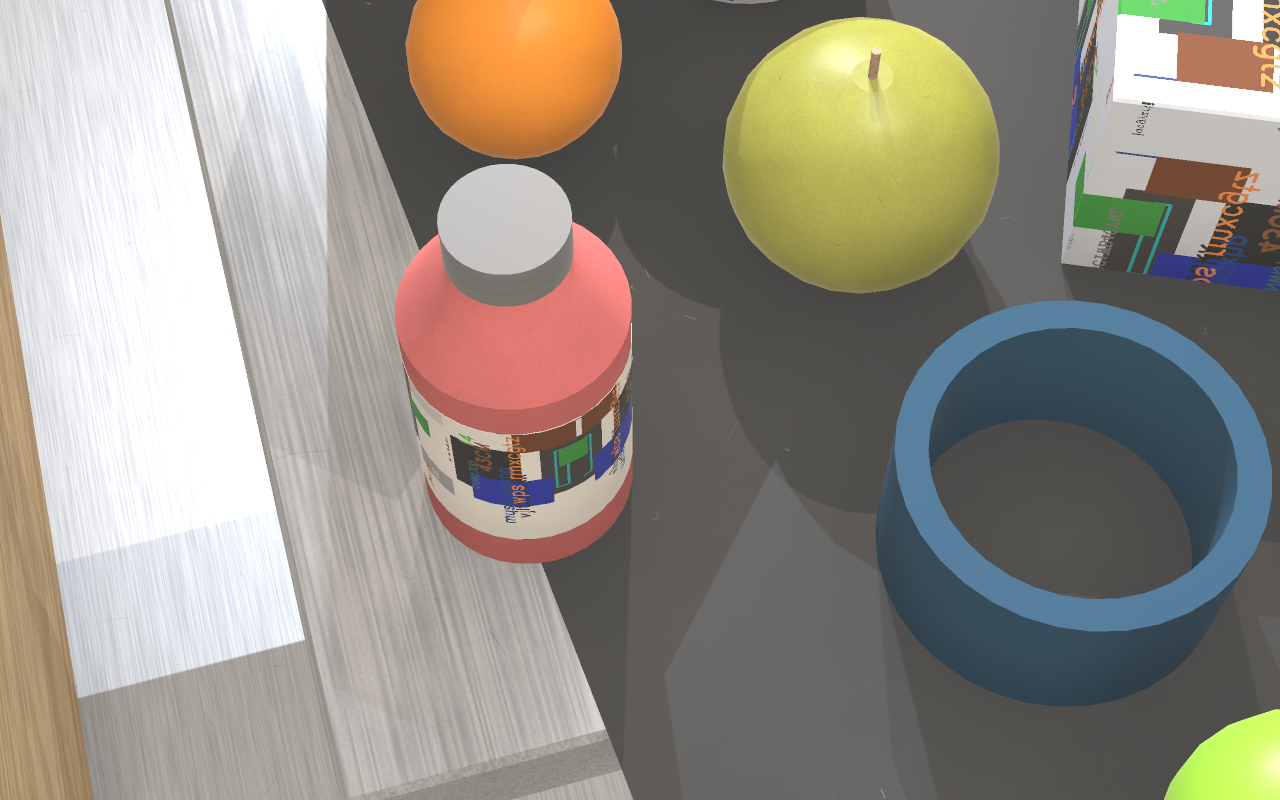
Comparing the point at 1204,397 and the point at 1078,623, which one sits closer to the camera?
the point at 1078,623

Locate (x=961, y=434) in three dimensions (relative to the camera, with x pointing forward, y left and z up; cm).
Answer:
(56.4, -8.8, -0.9)

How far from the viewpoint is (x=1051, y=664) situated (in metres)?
0.506

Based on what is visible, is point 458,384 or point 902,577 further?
point 902,577

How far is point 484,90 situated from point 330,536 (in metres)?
0.130

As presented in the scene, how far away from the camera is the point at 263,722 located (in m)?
1.323

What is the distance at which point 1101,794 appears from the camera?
0.517 metres

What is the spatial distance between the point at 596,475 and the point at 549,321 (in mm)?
64

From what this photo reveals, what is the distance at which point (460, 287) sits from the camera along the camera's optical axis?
1.519 ft

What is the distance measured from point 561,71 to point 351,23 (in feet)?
0.325

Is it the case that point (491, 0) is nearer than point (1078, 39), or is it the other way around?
point (491, 0)

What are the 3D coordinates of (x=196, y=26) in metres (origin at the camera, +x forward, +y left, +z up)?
(0.640, 0.138, 0.116)

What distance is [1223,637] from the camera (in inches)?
21.18

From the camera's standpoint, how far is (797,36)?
0.562 meters

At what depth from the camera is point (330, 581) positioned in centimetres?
54.6

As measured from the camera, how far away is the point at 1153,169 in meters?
0.552

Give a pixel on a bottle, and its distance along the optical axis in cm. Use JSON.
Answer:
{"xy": [519, 369], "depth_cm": 47.2}

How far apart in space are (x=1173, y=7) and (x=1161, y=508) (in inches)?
5.25
